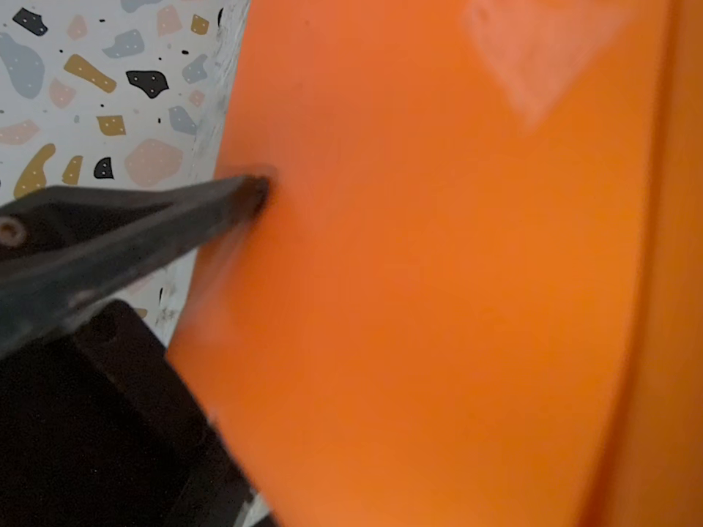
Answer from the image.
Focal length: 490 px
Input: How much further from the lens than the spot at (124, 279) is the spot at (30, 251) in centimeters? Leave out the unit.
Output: 3.0
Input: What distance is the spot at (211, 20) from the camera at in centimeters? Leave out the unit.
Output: 68.0
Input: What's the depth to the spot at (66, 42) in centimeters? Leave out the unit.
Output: 63.3
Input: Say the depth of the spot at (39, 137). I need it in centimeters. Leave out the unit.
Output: 64.3
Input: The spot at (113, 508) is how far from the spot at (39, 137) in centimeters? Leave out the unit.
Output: 60.4
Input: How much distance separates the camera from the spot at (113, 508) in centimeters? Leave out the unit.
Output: 14.4
